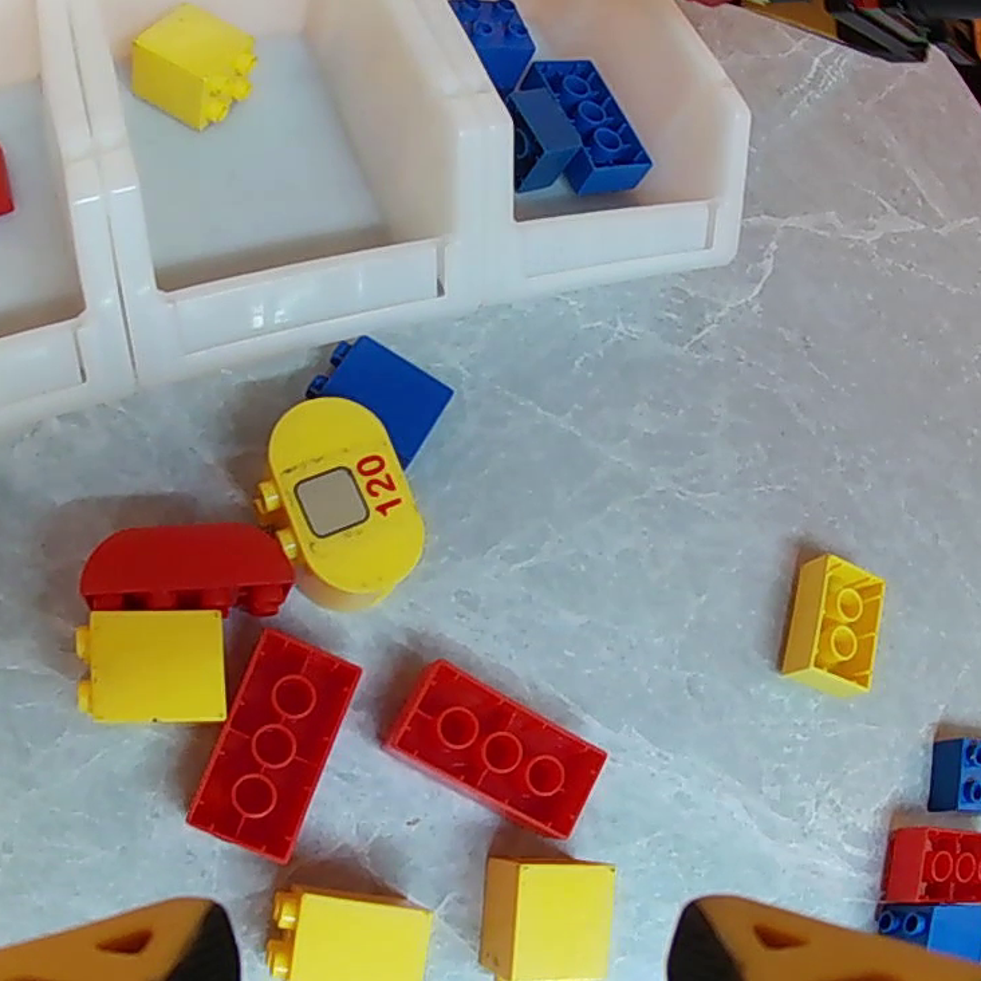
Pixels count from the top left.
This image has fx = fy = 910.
### which direction should the gripper slide sideways so it gets farther from the yellow lego at pixel 194,63?
Right

### To steer the gripper away from the yellow lego at pixel 194,63, which vertical direction in the image is correct?
Down

